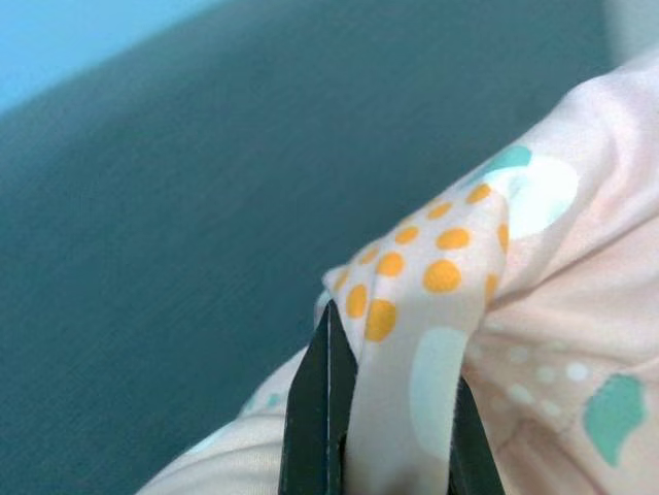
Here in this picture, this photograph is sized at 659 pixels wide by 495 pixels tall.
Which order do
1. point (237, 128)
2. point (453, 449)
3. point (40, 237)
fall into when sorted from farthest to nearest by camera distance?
point (237, 128), point (40, 237), point (453, 449)

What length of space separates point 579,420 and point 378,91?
24.6 cm

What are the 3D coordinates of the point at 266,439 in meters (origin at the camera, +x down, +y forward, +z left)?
(0.044, 0.093, 0.014)

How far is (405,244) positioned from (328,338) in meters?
0.022

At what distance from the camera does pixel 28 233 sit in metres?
0.179

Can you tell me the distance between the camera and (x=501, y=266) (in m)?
0.075

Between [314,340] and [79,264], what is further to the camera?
[79,264]

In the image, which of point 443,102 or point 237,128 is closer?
point 237,128

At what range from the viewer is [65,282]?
0.189 metres

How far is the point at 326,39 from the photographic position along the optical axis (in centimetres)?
26.3

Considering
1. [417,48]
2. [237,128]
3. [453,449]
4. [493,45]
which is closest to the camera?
[453,449]

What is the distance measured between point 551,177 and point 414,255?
3.7 cm

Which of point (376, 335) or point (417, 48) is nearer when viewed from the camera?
point (376, 335)

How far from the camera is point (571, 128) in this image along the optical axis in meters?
0.094

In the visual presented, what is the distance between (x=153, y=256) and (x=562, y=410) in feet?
0.611

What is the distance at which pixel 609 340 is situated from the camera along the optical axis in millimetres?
99

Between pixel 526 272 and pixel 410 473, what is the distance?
0.047 meters

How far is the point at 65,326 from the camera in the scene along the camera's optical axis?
0.624 feet

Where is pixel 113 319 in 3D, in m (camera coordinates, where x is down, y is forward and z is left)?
(0.037, 0.203, 0.105)

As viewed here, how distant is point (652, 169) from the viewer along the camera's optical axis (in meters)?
0.100

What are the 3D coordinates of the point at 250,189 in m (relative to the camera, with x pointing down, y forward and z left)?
(-0.031, 0.241, 0.046)

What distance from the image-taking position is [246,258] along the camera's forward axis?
244 millimetres

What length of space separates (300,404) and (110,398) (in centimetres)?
17.7
